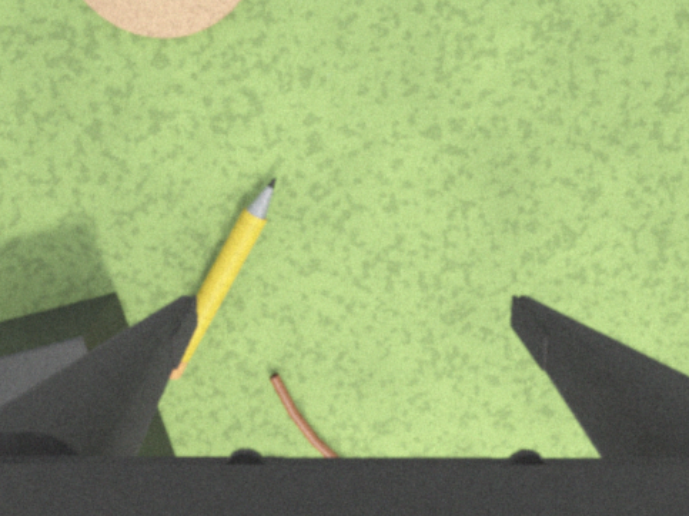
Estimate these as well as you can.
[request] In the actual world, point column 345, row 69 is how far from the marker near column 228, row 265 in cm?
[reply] Around 10.3 cm.
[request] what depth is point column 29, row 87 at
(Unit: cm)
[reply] Estimated at 29.0 cm.
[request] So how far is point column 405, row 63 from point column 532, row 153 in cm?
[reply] It comes to 7.2 cm.
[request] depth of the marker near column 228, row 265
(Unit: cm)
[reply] The depth is 30.8 cm.
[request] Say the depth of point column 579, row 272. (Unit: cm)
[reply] Somewhere near 33.1 cm.
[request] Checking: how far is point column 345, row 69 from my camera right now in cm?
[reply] It's roughly 29.6 cm from the lens.
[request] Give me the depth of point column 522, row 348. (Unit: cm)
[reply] The depth is 34.1 cm.
